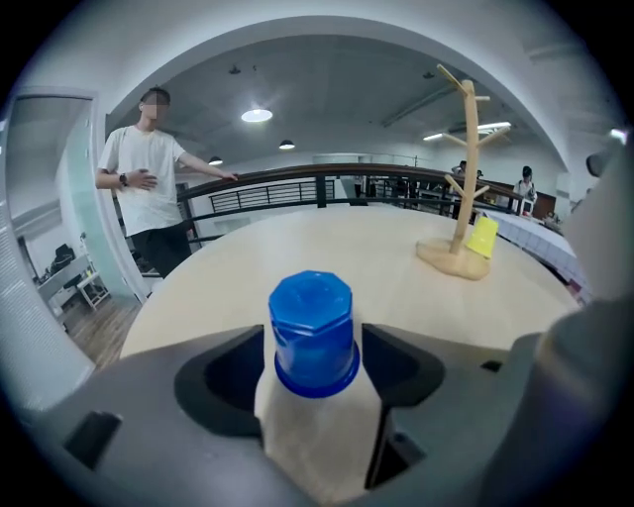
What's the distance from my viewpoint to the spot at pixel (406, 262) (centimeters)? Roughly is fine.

Around 25 centimeters.

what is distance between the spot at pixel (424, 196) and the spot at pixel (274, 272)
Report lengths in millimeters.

Around 4671 millimeters.

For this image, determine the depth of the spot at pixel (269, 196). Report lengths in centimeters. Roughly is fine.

Around 597 centimeters.

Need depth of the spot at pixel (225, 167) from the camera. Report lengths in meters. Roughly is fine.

Around 5.00 meters.

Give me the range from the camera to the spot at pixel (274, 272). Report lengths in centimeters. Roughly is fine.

Around 25 centimeters.

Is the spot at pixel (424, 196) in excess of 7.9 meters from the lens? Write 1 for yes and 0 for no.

0

